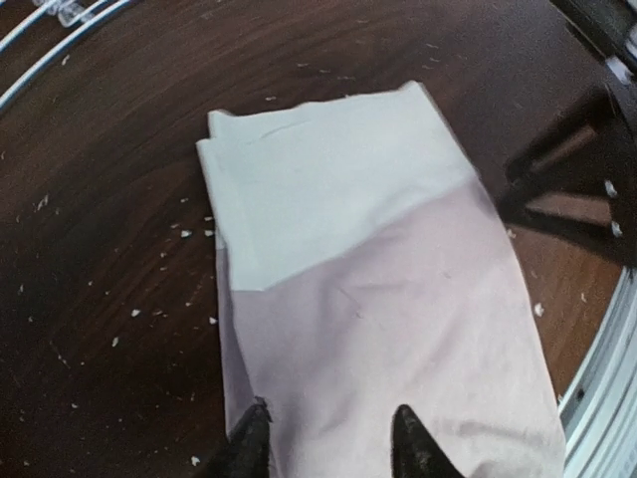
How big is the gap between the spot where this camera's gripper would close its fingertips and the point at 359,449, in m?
0.07

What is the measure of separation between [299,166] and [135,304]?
0.11 metres

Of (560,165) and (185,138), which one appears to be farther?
(185,138)

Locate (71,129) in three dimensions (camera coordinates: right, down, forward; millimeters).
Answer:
(-156, -72, 153)

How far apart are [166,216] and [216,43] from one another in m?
0.12

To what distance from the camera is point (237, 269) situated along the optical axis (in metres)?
0.16

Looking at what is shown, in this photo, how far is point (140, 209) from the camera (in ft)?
0.50

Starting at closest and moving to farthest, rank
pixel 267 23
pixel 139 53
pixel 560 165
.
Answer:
pixel 560 165
pixel 139 53
pixel 267 23

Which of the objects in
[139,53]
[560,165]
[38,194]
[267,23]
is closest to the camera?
[560,165]

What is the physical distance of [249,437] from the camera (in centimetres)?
7.4

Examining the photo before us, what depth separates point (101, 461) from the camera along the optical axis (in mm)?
121

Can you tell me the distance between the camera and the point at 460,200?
0.19 metres

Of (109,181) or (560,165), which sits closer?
(560,165)

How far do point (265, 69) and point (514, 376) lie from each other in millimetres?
243

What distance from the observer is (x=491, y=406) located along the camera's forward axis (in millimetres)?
166

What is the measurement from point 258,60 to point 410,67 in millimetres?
104

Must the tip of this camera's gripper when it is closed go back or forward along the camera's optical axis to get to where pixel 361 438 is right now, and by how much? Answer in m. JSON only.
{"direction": "forward", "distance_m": 0.054}

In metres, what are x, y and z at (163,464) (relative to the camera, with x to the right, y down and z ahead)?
(-0.082, 0.107, 0.129)

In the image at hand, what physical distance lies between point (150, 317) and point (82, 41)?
20.8cm

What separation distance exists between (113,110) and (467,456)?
0.954ft

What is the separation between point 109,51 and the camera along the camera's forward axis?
16.8 cm

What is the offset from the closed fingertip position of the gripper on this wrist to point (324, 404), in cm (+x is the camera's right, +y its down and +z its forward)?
(-0.2, 2.3, 5.6)

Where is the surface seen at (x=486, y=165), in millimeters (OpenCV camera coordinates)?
(105, -55, 200)

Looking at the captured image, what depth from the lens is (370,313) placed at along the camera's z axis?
0.16m

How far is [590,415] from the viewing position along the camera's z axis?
18.1 cm

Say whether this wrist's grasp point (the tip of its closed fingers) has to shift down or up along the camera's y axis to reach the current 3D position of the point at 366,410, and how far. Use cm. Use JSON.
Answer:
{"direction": "down", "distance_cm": 2.8}

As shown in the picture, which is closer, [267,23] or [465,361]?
[465,361]
